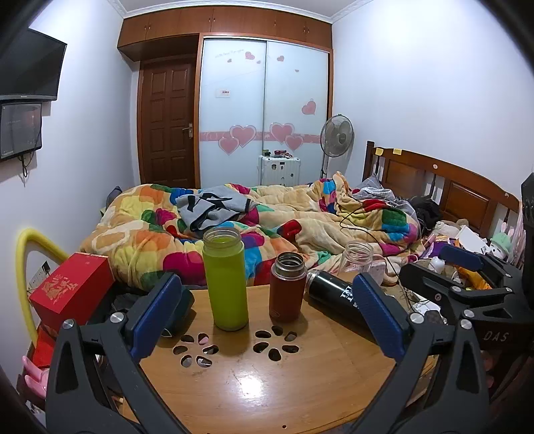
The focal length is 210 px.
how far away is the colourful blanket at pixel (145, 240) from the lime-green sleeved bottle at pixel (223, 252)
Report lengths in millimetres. 442 millimetres
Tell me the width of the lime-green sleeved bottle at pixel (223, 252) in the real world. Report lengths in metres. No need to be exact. 0.06 metres
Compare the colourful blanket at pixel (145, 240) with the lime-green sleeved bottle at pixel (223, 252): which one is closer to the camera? the lime-green sleeved bottle
